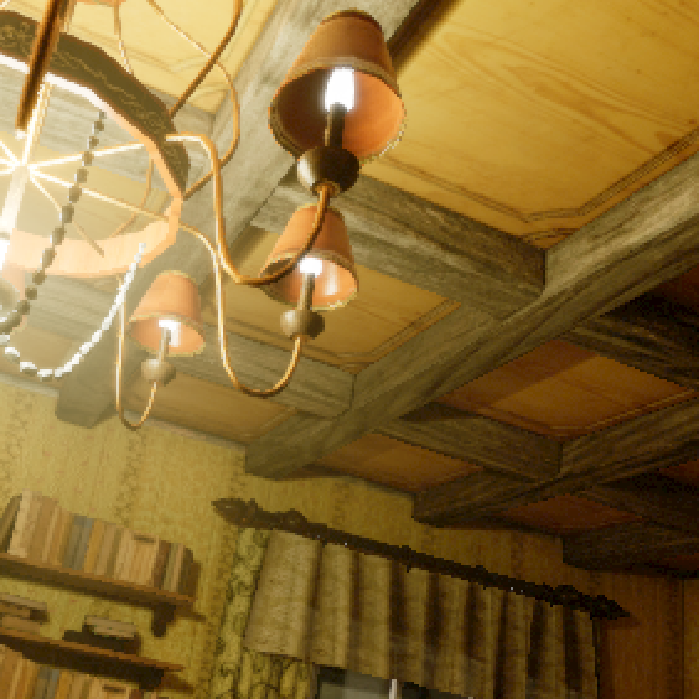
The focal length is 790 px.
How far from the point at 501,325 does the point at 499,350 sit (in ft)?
0.42

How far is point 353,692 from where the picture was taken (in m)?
3.29

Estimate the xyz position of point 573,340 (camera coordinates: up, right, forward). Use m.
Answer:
(0.00, 0.53, 2.16)

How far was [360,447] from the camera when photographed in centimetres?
329

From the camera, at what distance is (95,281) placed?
2.30m

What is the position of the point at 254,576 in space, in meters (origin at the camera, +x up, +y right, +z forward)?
(-0.90, -0.38, 3.00)

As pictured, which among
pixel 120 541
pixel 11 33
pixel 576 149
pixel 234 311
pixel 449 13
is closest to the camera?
pixel 11 33

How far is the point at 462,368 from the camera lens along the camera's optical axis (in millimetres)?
2321

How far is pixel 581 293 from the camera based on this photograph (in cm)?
195

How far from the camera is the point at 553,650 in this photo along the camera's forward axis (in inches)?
140

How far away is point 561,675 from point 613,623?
650mm

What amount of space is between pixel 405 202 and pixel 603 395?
1139mm

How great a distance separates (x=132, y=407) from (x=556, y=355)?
5.33ft

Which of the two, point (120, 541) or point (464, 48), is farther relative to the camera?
point (120, 541)

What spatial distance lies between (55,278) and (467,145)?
1228mm

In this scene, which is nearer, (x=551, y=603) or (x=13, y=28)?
(x=13, y=28)

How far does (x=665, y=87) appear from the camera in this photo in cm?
160

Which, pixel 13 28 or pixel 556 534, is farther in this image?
pixel 556 534

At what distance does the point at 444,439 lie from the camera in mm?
2828

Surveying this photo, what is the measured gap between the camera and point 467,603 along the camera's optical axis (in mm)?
3434

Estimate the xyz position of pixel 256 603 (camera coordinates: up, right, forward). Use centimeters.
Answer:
(-98, -36, 293)

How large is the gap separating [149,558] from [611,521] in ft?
6.98

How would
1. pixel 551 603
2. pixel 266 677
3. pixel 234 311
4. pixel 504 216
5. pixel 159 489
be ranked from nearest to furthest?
pixel 504 216 → pixel 234 311 → pixel 266 677 → pixel 159 489 → pixel 551 603
